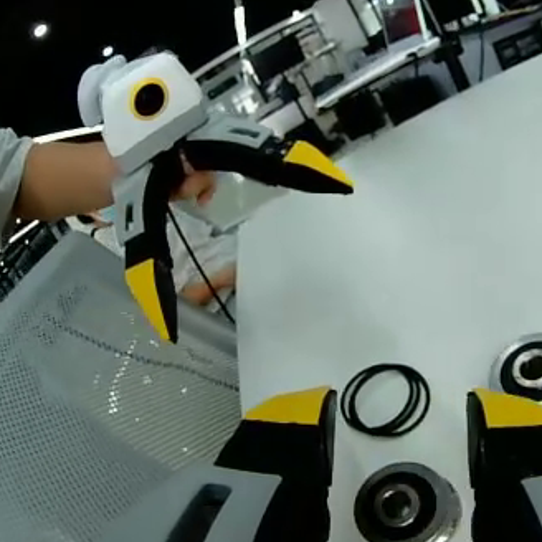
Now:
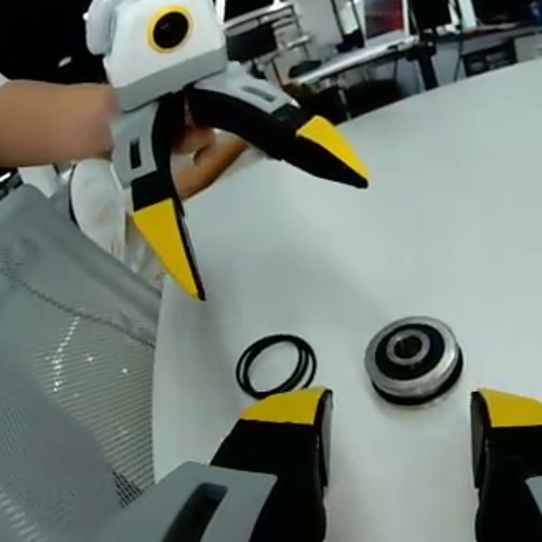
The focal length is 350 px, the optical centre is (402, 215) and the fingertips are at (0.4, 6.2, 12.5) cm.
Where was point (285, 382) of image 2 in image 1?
[399, 413]
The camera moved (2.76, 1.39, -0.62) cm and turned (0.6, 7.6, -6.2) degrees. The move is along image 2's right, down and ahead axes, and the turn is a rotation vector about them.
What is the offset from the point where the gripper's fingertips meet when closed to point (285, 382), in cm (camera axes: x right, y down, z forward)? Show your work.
Same point in image 1: (399, 413)
Lens distortion: too large to triangulate
Depth: about 15.9 cm
Right of the camera: about -6.0 cm
Down from the camera: about 8.6 cm
From the fingertips = (right, down, depth) - fingertips = (-6.0, 8.6, 15.9) - (0.4, 6.2, 12.5) = (-6.4, 2.4, 3.4) cm
Would closing now pinch that exact spot? no
